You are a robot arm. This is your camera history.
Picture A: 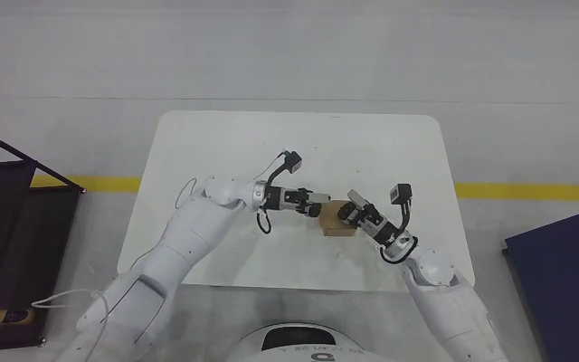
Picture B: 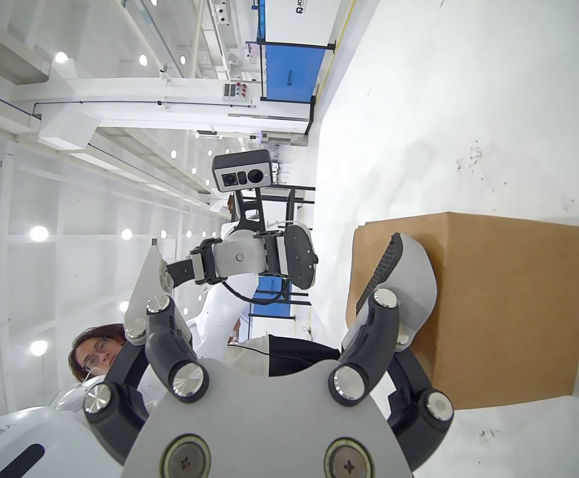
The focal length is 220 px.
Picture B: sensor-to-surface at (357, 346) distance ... 0.2 feet
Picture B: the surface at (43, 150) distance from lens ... 9.9 feet
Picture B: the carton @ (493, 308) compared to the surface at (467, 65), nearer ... the carton @ (493, 308)
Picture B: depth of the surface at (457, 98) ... 0.5 feet
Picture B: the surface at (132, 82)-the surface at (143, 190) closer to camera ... the surface at (132, 82)
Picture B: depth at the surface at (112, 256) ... 13.4 feet
